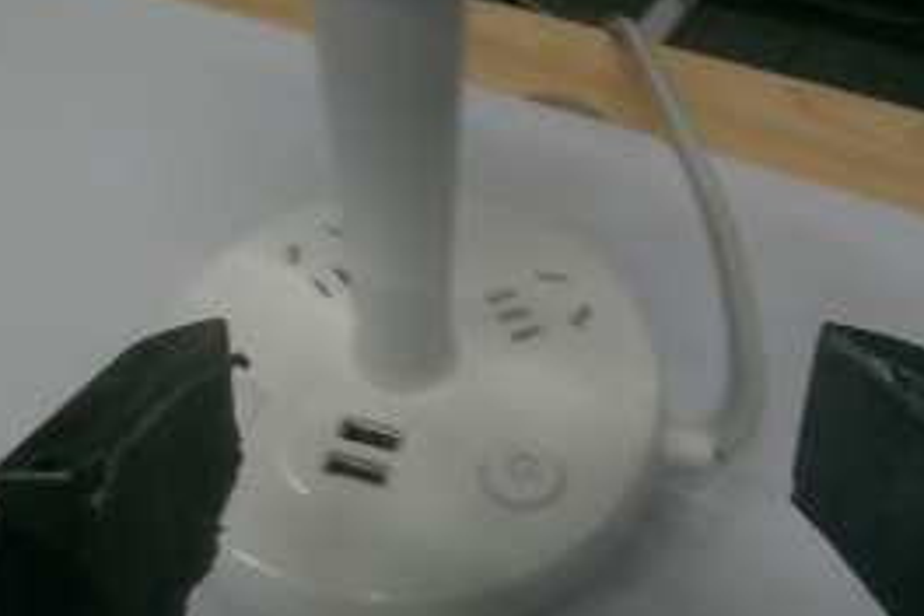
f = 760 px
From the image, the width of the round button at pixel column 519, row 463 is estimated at 16 millimetres.
